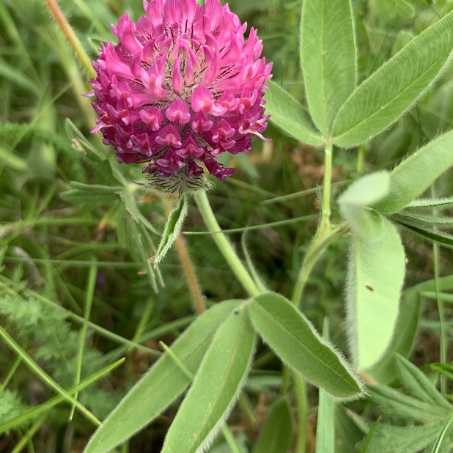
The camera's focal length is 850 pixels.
1. From this photo, how wide is the magenta floret, in cm?
2.9 centimeters.
2. What's the distance to the magenta floret from the camera position, in cm?
13.2 centimeters.
